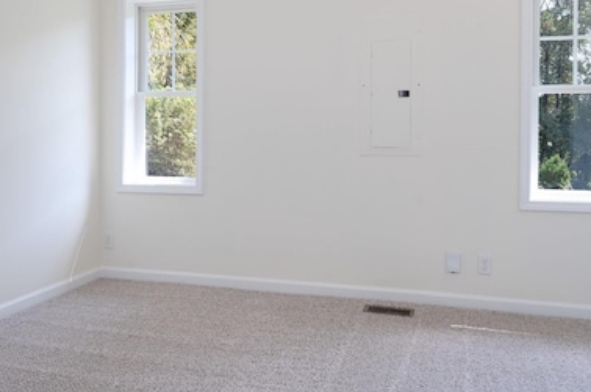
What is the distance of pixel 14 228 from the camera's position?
321cm

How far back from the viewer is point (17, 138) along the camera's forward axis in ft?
10.4

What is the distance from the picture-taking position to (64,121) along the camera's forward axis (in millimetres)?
3514

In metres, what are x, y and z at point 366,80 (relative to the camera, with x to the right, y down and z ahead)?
(0.48, -0.78, 3.21)

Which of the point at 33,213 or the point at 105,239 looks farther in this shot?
the point at 105,239

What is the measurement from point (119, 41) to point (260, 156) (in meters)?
1.44

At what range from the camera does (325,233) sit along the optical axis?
11.2 feet

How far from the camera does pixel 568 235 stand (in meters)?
2.97

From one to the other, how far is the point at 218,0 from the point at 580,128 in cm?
261

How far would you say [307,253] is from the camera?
3.48 metres

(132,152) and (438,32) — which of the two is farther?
(132,152)

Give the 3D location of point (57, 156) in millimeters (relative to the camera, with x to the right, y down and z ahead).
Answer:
(-1632, -281, 3476)

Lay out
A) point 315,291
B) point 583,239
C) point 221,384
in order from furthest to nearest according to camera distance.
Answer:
point 315,291 → point 583,239 → point 221,384

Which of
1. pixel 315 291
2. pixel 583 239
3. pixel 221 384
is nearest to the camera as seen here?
pixel 221 384

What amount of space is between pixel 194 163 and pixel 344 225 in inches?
50.0

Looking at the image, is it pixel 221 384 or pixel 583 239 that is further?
pixel 583 239

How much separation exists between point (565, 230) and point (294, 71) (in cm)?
201

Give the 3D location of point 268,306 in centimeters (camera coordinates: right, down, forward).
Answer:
(-17, 70, 328)

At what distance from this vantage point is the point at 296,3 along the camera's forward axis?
129 inches

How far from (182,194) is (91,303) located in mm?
922

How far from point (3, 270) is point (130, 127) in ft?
4.28

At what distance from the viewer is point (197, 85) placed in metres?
3.58

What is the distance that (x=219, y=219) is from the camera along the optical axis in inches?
144
